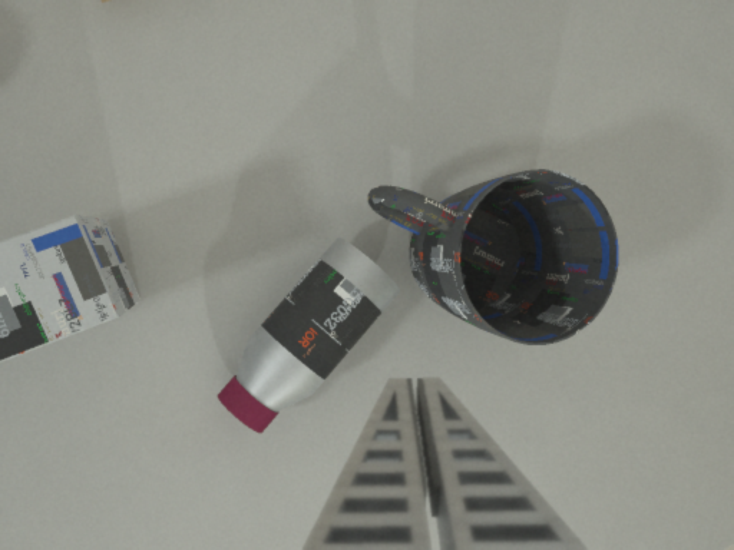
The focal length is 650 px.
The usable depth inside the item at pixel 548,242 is 86 mm.
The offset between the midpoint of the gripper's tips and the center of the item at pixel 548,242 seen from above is 107 mm.
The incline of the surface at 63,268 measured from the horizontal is 0°.
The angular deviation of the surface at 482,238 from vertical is 90°.
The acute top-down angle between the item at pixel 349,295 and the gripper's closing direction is 48°.
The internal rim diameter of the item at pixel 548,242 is 76 mm.
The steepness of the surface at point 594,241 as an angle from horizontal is 89°.
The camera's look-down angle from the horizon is 77°.
